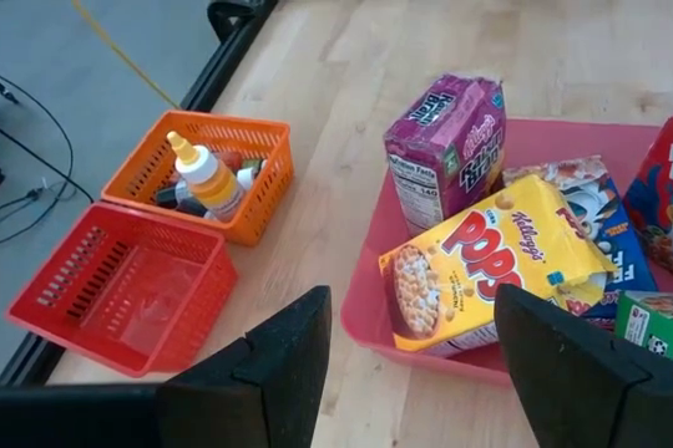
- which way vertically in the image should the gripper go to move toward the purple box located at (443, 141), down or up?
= up
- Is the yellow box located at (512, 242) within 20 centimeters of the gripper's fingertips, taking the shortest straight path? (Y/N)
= Y.
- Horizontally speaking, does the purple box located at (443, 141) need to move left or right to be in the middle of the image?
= left
